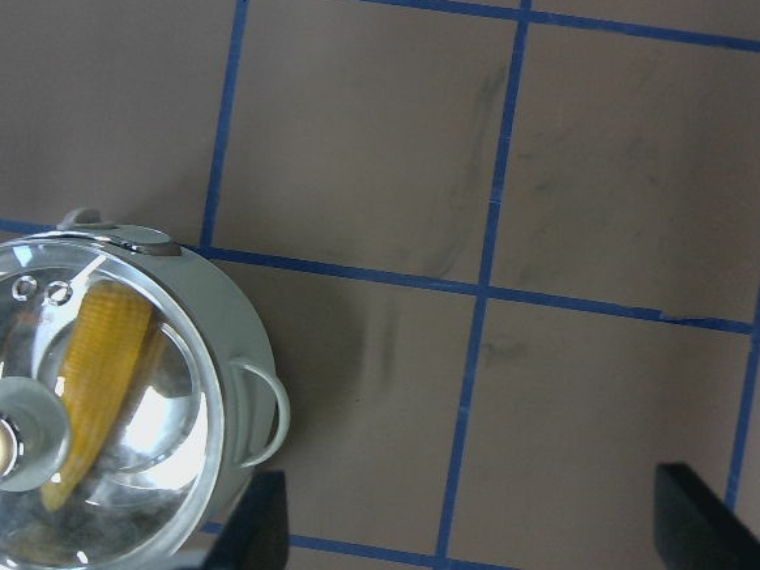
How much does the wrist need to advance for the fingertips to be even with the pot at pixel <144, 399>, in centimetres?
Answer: 31.9 cm.
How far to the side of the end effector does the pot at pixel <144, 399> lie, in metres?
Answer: Left: 0.235 m.
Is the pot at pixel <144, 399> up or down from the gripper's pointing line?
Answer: Down.
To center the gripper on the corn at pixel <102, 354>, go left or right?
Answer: Left.
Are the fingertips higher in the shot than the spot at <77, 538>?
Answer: Yes.
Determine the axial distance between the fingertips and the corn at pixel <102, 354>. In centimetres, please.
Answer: 27.2 cm.
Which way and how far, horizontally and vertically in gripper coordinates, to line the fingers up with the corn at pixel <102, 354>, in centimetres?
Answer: Left: 24.2 cm; down: 3.8 cm.
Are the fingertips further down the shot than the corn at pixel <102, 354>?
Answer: Yes.
